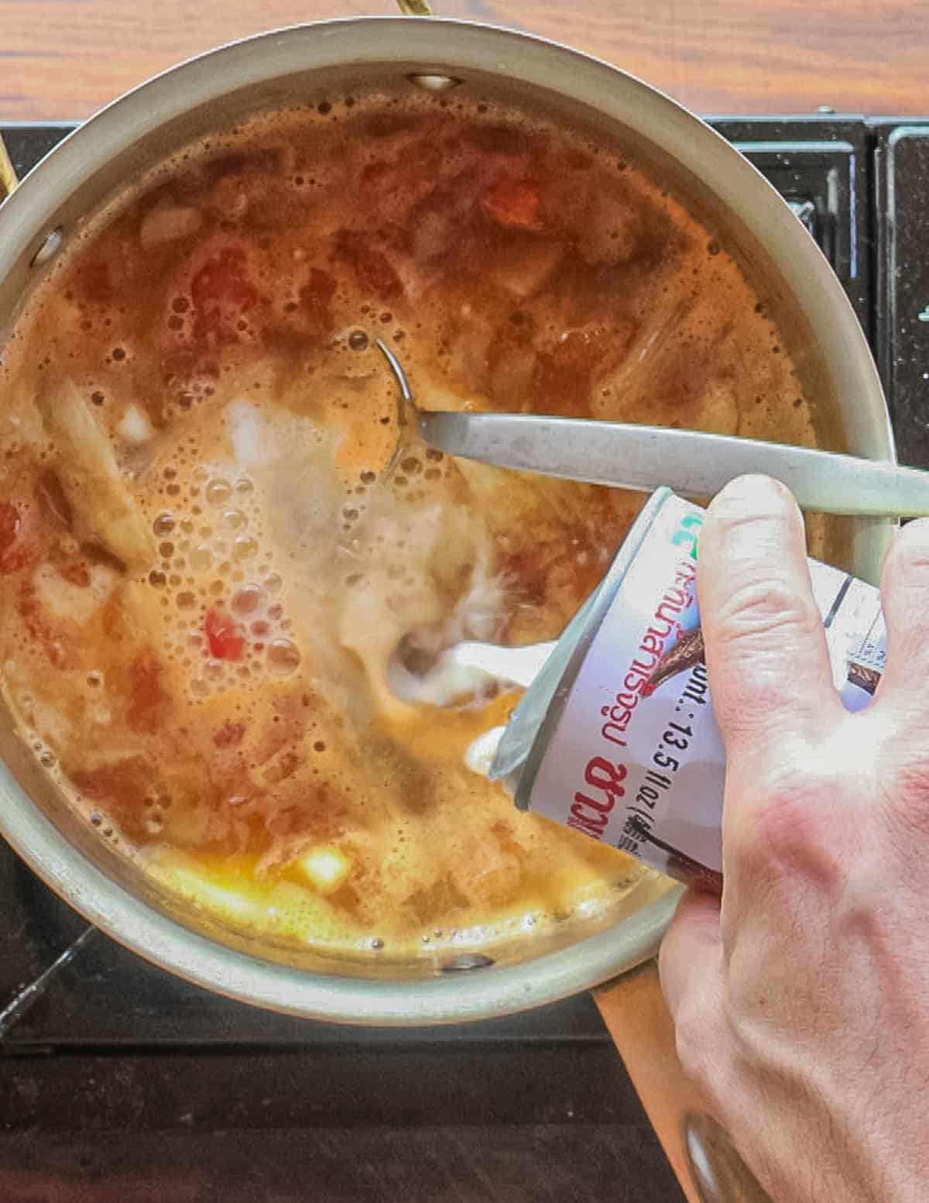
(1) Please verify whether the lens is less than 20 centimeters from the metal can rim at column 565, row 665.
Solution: Nope.
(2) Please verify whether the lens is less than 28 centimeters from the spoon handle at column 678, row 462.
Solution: Nope.
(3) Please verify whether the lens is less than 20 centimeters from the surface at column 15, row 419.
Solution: Nope.
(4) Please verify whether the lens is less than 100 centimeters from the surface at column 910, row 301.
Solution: Yep.
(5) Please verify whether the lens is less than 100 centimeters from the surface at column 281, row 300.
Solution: Yep.
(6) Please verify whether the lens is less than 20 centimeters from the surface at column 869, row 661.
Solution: Nope.
